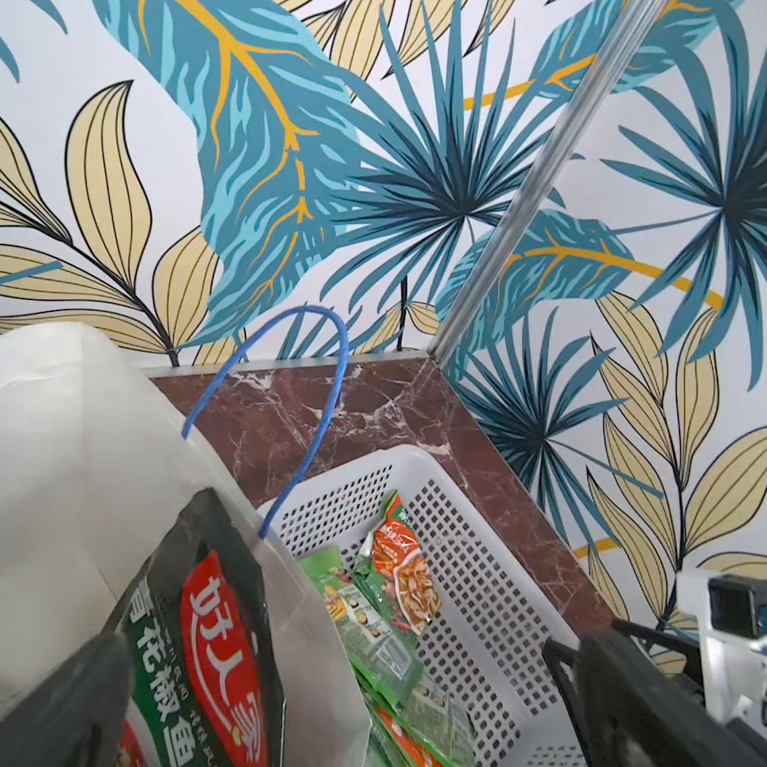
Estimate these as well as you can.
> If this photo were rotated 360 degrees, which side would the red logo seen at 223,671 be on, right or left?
left
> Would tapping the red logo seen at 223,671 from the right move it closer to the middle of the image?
no
